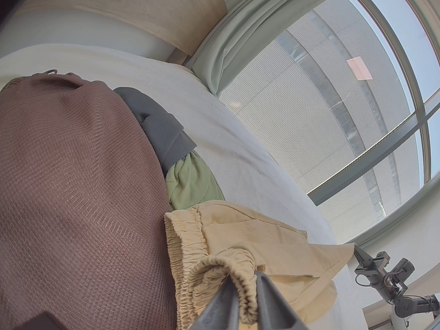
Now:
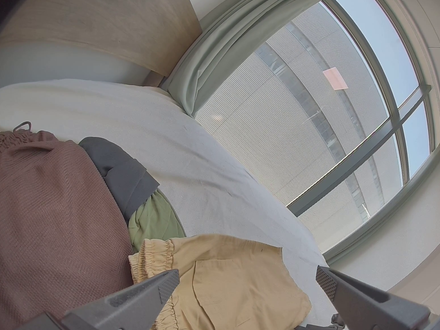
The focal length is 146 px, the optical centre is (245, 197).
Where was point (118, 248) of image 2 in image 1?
[153, 202]
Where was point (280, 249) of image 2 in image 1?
[305, 232]
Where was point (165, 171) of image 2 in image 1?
[198, 138]
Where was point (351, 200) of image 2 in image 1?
[368, 197]
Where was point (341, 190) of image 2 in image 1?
[359, 185]
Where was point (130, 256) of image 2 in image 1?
[167, 214]
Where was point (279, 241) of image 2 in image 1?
[305, 225]
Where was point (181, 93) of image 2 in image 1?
[206, 72]
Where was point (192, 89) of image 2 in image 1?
[218, 68]
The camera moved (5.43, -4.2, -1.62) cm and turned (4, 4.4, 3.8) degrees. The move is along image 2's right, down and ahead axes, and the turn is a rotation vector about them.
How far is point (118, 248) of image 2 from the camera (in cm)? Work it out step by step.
In image 1: (153, 202)
Lens distortion: too large to triangulate
Estimated depth ≈ 13.4 cm
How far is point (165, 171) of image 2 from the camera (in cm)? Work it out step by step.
In image 1: (198, 138)
Lens distortion: too large to triangulate
Estimated depth ≈ 32.5 cm
